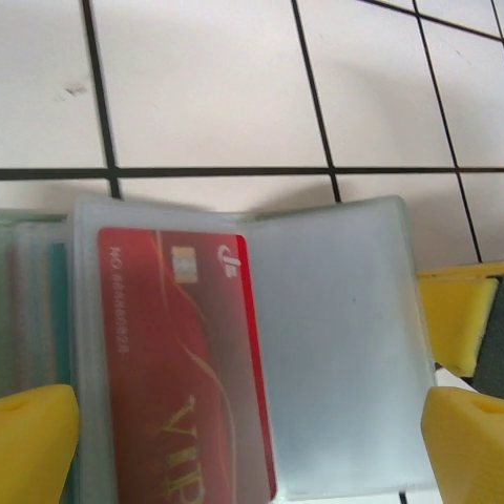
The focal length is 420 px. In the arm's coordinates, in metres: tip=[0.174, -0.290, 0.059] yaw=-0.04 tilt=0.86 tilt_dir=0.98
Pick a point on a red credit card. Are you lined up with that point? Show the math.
Red credit card: at (180, 356)
Spot straight below the gripper: (197, 394)
Error right in the image ≈ -0.005 m
Error up in the image ≈ 0.011 m
Image right, in the arm's axes = (cos(yaw), sin(yaw)) = (cos(-0.04), sin(-0.04)) = (0.999, -0.040)
Image up, in the arm's axes = (-sin(yaw), cos(yaw)) = (0.040, 0.999)
Move = error right × image right + error up × image up = -0.005 × (0.999, -0.040) + 0.011 × (0.040, 0.999) = (-0.005, 0.011) m
Target = tip + move = (0.174, -0.290) + (-0.005, 0.011) = (0.169, -0.279) m
Length of the move = √((-0.005)² + 0.011²) = 0.012 m
Lined up (within 0.02 m)? 0.012 < 0.02, so yes
